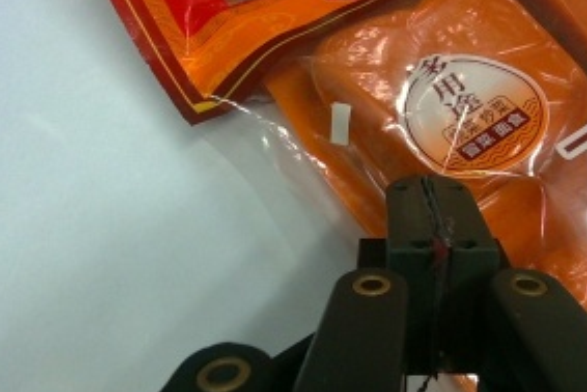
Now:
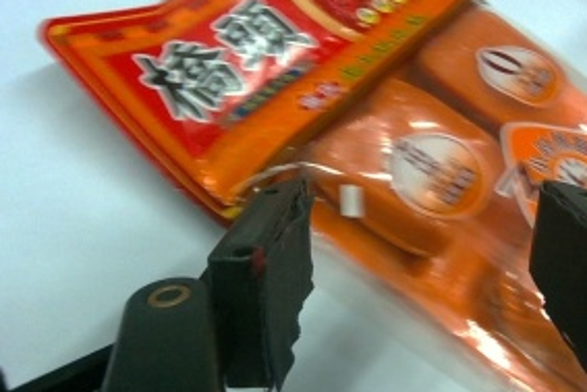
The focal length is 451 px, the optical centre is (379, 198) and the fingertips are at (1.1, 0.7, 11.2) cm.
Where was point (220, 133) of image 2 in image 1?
[224, 10]
